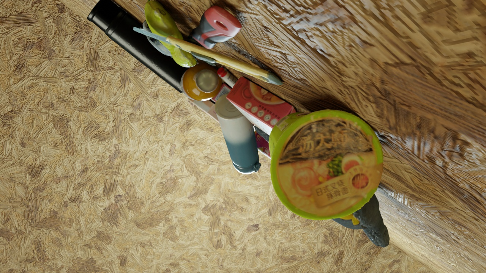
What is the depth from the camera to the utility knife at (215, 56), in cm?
41.3
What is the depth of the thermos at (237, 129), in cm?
70.9
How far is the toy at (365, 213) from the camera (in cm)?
62.7
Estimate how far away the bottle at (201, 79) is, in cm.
64.6
